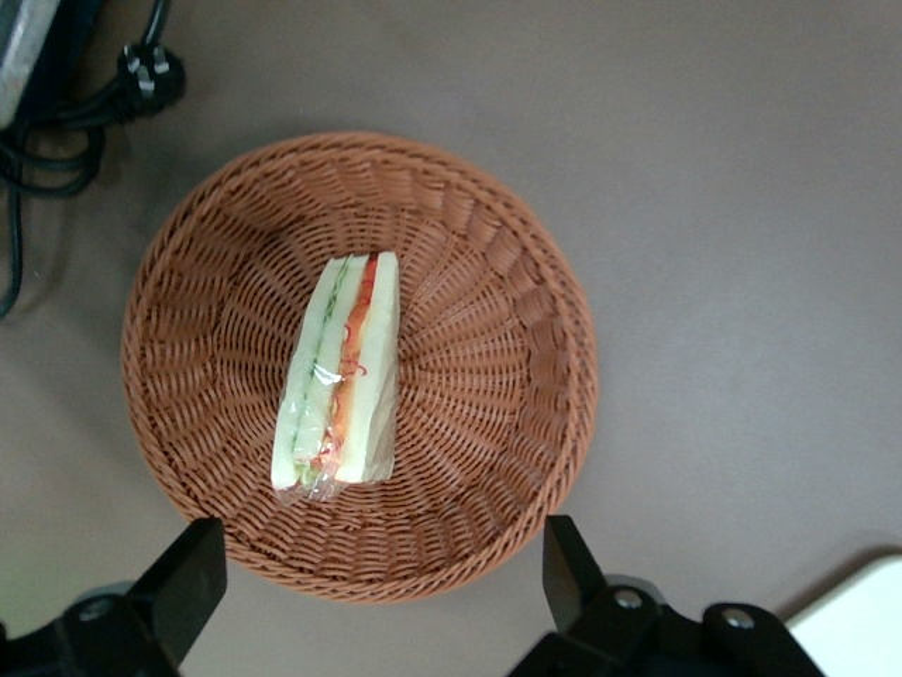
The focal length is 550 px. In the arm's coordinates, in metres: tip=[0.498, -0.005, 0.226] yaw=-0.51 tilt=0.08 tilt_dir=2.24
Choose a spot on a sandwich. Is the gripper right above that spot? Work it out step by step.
Sandwich: at (337, 375)
Spot straight below the gripper: (458, 381)
Offset right in the image ≈ -0.059 m
Offset up in the image ≈ 0.020 m
Image right, in the arm's axes = (cos(yaw), sin(yaw)) = (cos(-0.51), sin(-0.51)) = (0.873, -0.488)
Image up, in the arm's axes = (-sin(yaw), cos(yaw)) = (0.488, 0.873)
Move = offset right * image right + offset up * image up = -0.059 * (0.873, -0.488) + 0.020 * (0.488, 0.873) = (-0.042, 0.046) m
Target = tip + move = (0.498, -0.005) + (-0.042, 0.046) = (0.456, 0.041) m
Length of the move = sqrt((-0.042)^2 + 0.046^2) = 0.062 m
Lined up (within 0.02 m)? 0.062 >= 0.02, so no
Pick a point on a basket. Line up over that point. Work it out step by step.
Basket: at (522, 353)
Spot straight below the gripper: (458, 381)
Offset right in the image ≈ 0.043 m
Offset up in the image ≈ 0.019 m
Image right, in the arm's axes = (cos(yaw), sin(yaw)) = (cos(-0.51), sin(-0.51)) = (0.873, -0.488)
Image up, in the arm's axes = (-sin(yaw), cos(yaw)) = (0.488, 0.873)
Move = offset right * image right + offset up * image up = 0.043 * (0.873, -0.488) + 0.019 * (0.488, 0.873) = (0.047, -0.004) m
Target = tip + move = (0.498, -0.005) + (0.047, -0.004) = (0.545, -0.009) m
Length of the move = sqrt(0.047^2 + (-0.004)^2) = 0.047 m
Lined up before moving (within 0.02 m)? 0.047 >= 0.02, so no
